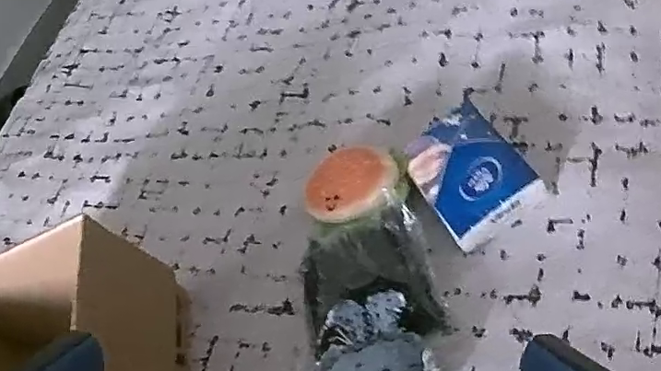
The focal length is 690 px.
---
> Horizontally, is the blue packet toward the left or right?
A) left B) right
B
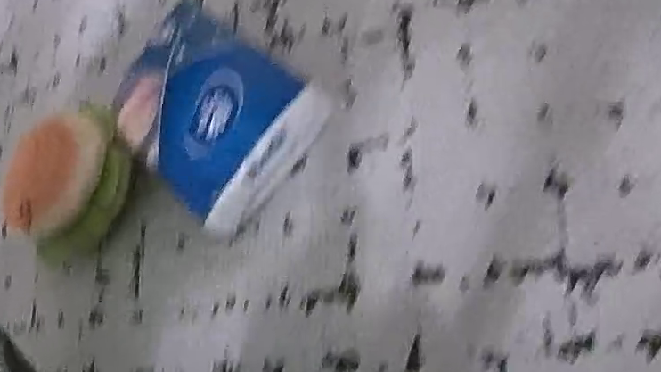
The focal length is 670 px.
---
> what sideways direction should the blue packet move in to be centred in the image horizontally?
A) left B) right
B
